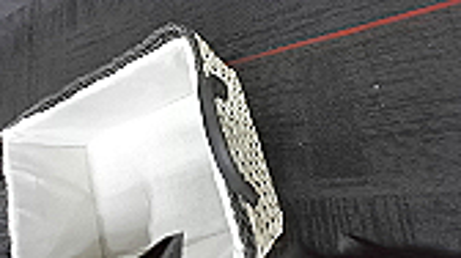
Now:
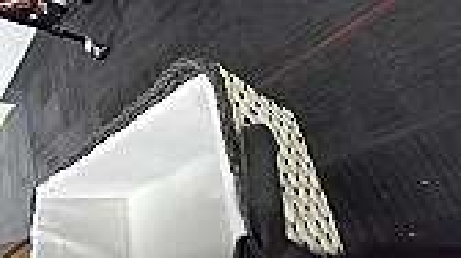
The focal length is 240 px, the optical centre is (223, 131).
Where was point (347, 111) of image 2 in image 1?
[301, 141]
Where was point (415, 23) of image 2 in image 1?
[421, 58]
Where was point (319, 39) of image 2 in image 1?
[299, 37]
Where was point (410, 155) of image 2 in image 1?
[356, 223]
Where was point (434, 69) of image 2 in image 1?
[422, 126]
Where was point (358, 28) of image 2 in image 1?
[350, 39]
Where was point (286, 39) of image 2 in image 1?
[259, 22]
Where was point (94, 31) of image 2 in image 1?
out of view
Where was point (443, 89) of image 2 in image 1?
[423, 154]
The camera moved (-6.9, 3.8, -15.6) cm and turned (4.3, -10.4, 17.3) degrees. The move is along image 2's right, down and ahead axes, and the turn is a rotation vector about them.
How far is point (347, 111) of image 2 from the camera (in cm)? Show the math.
Same point in image 1: (301, 141)
Lens distortion: small
Without the rotation = (301, 141) rotated by (-4.3, 10.4, -17.3) degrees = (355, 128)
Parallax in y = 128 − 111 = 17 px
Pixels from centre = 128 − 131 = -3 px
Depth = (focal length × move down − pixels from centre × move ahead) / parallax = (240 × 3.8 − (-3) × (-15.6)) / 17 = (912 − 46.8) / 17 = 865.2 / 17 = 50.9 cm
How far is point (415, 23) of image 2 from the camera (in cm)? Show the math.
Same point in image 1: (421, 58)
Lens distortion: small
Without the rotation = (421, 58) rotated by (-4.3, 10.4, -17.3) degrees = (463, -4)
Parallax in x = 463 − 415 = 48 px
Pixels from centre = 463 − 223 = 240 px
Depth = (focal length × move right − pixels from centre × move ahead) / parallax = (240 × (-6.9) − 240 × (-15.6)) / 48 = (-1656 − (-3744)) / 48 = 2088 / 48 = 43.5 cm
